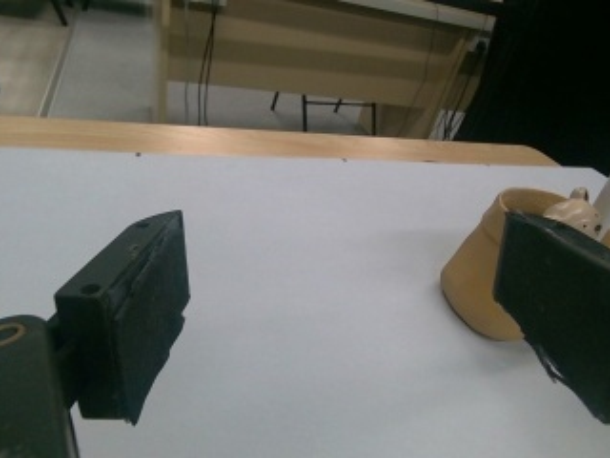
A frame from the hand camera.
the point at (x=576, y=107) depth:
47.0 inches.
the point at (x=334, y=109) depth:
97.3 inches.
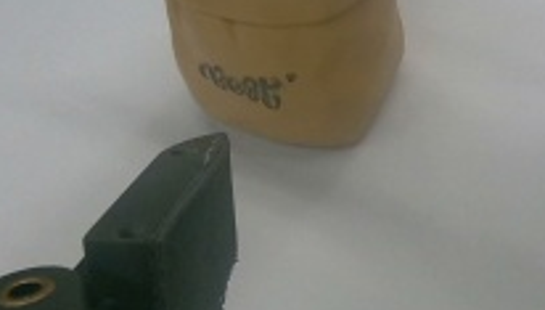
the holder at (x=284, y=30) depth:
6.8 inches.
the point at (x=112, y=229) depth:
3.0 inches.
